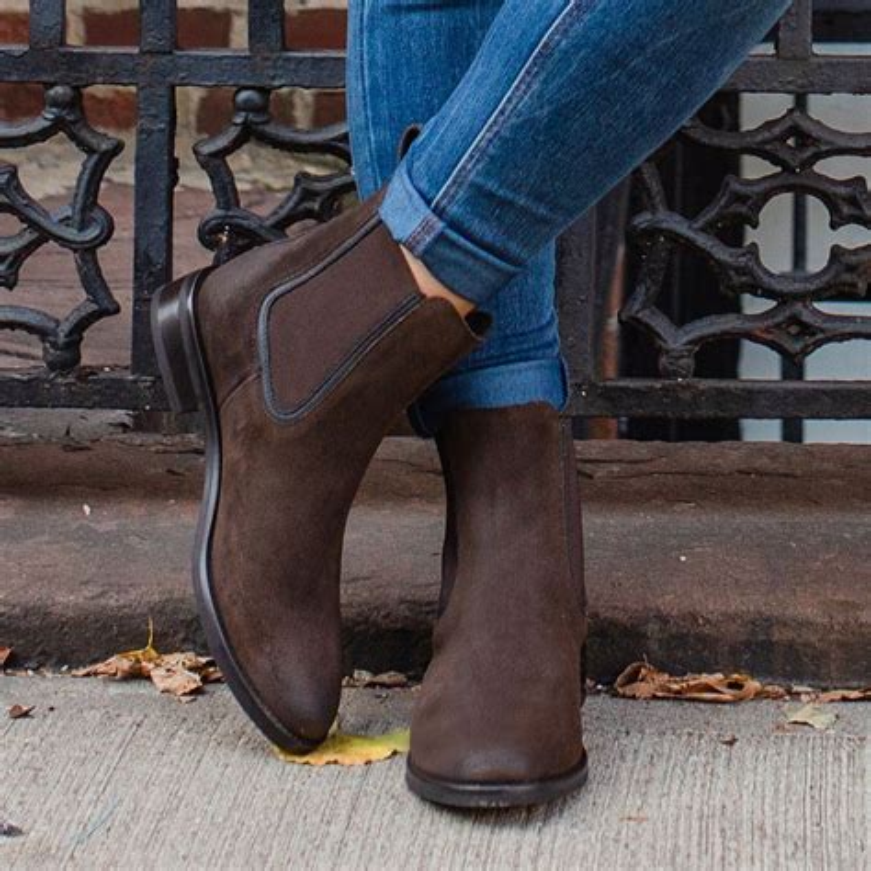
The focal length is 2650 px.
- Roughly how far is the brown leaf seen at (691, 686) from the brown suede boot seen at (296, 441) in the actual scene?
- 0.30 metres.
- Find the distance between the iron railing bar seen at (153, 214) and the boot sole seen at (203, 397).
- 0.33 metres.
- distance from camera to the boot sole seen at (203, 397)?
- 1.43 metres.
- Depth estimate for the brown leaf seen at (691, 686), please.
- 1.52 metres.
- What's the z-distance of the iron railing bar seen at (153, 214) from the camera?
- 1.73 metres.
- Estimate the distance between the camera and the brown suede boot seen at (296, 441).
- 1.37 metres.
- In this picture, how far from the camera is pixel (631, 695)?
- 1.52 metres.
